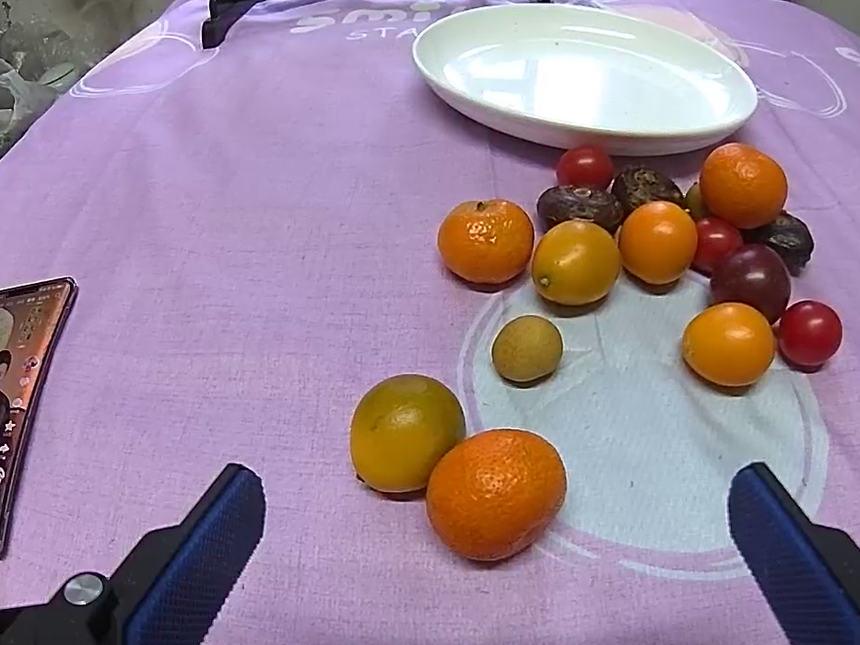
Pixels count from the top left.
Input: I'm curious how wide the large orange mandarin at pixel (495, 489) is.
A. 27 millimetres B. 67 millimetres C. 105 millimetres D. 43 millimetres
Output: D
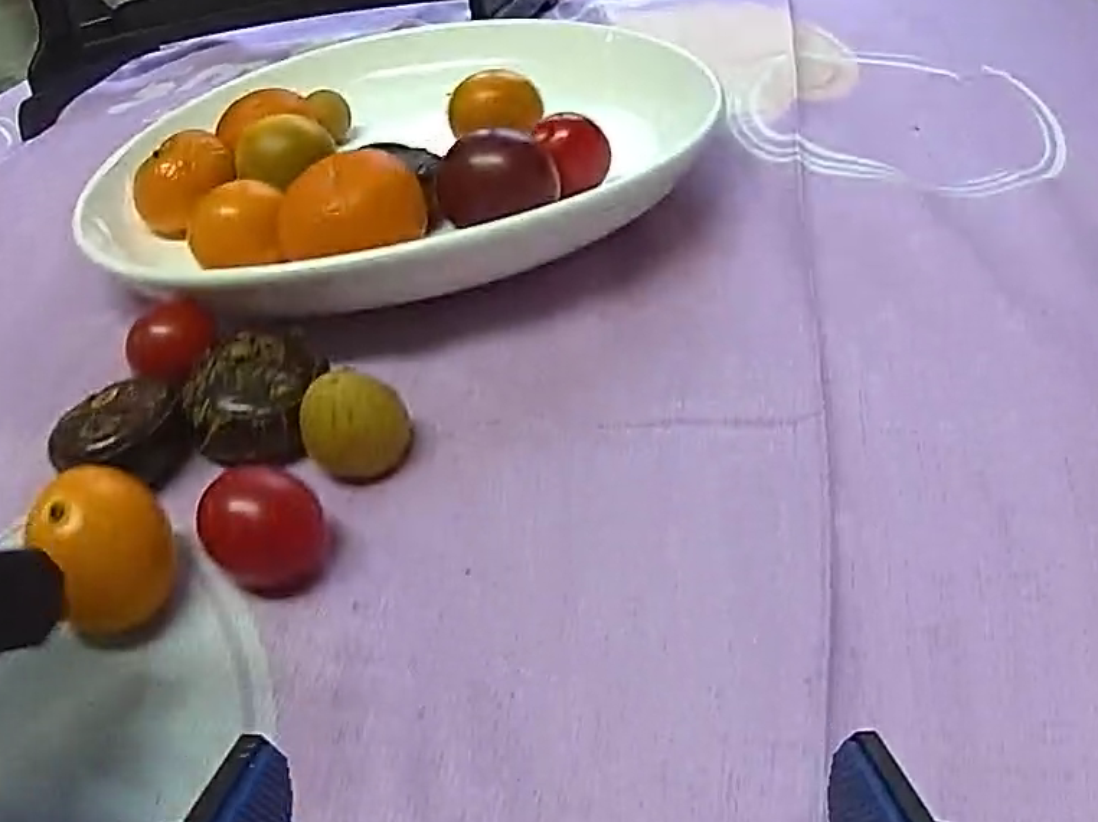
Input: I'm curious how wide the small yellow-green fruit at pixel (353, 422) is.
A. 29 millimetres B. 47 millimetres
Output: A
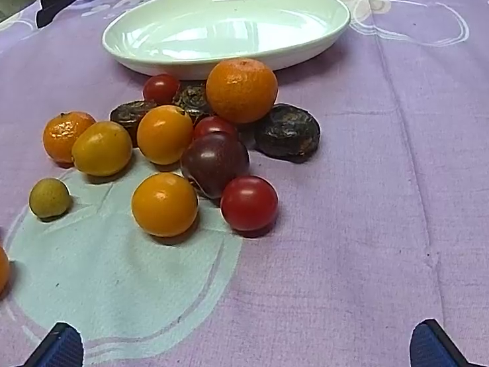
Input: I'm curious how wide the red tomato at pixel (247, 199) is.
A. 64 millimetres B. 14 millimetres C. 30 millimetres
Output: C
